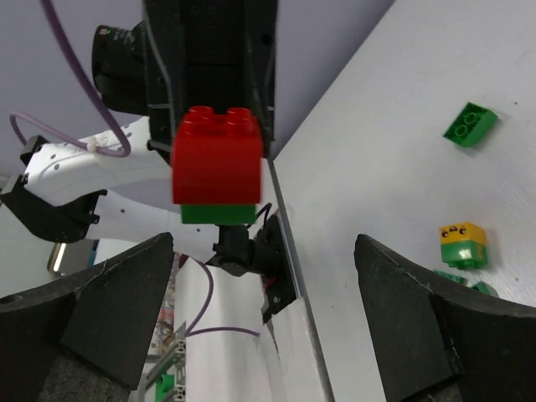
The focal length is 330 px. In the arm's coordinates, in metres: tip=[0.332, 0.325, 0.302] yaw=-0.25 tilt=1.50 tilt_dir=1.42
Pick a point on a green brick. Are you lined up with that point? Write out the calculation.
Green brick: at (218, 214)
Where the gripper would land if it went straight down: right of the picture
Gap right in the picture ≈ 0.015 m (measured in the arm's xy plane; from this camera angle, the point appears left of the landing spot)
Gap up in the picture ≈ -0.003 m
Picture right, in the arm's axes = (cos(yaw), sin(yaw)) = (cos(-0.25), sin(-0.25)) = (0.969, -0.247)
Picture up, in the arm's axes = (-sin(yaw), cos(yaw)) = (0.247, 0.969)
Move = gap right × picture right + gap up × picture up = 0.015 × (0.969, -0.247) + (-0.003) × (0.247, 0.969) = (0.014, -0.007) m
New position = tip + move = (0.332, 0.325) + (0.014, -0.007) = (0.346, 0.318) m
Distance to move = √(0.014² + (-0.007)²) = 0.016 m
Lined up (within 0.02 m)? 0.016 < 0.02, so yes
